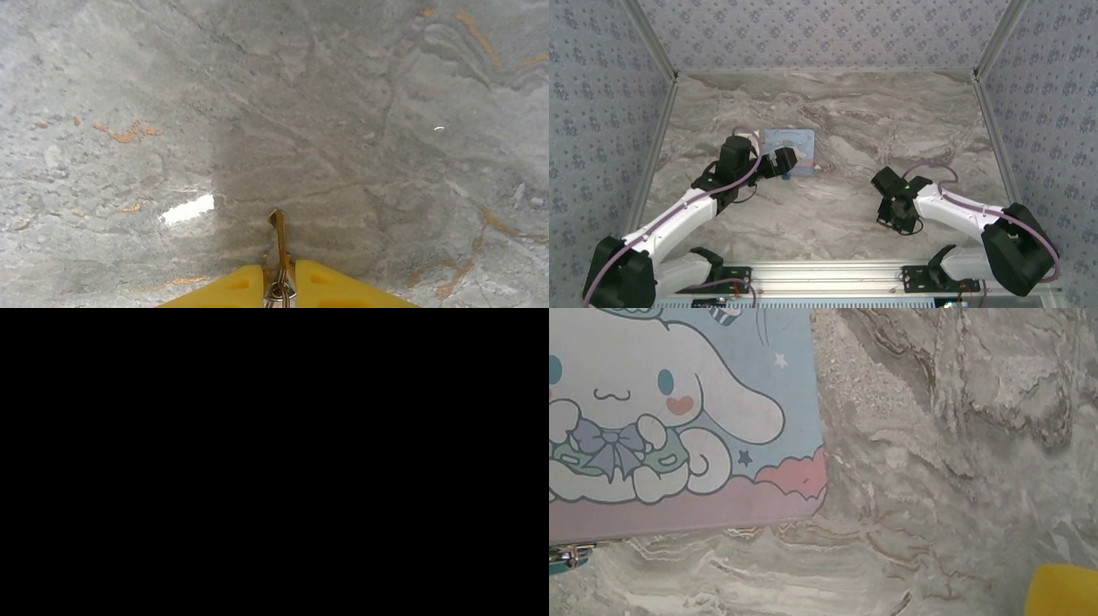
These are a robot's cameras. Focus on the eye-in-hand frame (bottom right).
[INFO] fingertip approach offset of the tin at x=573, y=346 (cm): 6.8
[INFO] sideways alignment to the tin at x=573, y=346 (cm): 5.6 left
